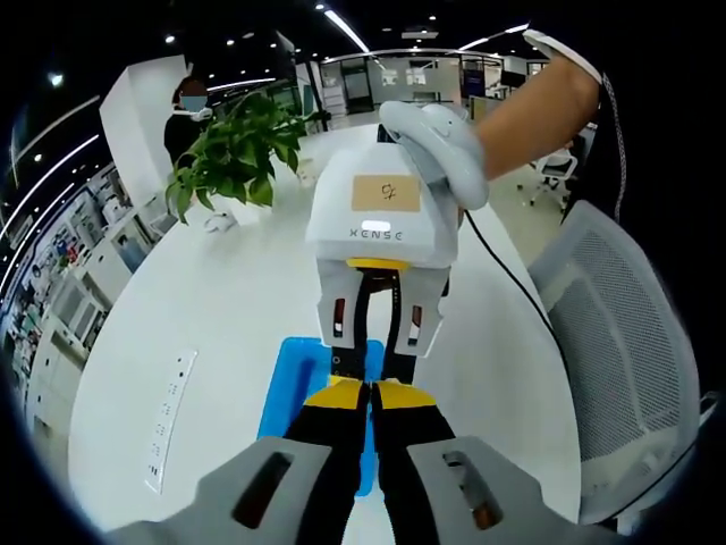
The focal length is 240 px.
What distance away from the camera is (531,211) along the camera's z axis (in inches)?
65.86

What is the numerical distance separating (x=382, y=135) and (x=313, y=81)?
5.540 ft

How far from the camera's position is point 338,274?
0.15 meters

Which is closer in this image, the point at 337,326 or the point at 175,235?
the point at 337,326

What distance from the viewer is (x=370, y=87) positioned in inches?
172.54

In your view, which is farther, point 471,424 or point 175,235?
point 175,235

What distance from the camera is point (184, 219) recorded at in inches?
17.04

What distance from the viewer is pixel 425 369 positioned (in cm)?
27.1

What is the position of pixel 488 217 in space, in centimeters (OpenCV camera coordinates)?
(26.5, -12.4, 47.0)

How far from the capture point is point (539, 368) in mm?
234

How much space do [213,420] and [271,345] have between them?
0.15m

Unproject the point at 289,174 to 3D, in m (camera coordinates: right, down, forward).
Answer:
(-0.310, -0.395, 0.859)

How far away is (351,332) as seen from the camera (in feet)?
0.52

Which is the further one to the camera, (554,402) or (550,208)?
(550,208)

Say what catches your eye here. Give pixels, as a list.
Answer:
- office chair (635, 342)

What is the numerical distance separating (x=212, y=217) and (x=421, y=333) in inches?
28.24

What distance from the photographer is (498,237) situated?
16.52 inches

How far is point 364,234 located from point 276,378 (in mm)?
233
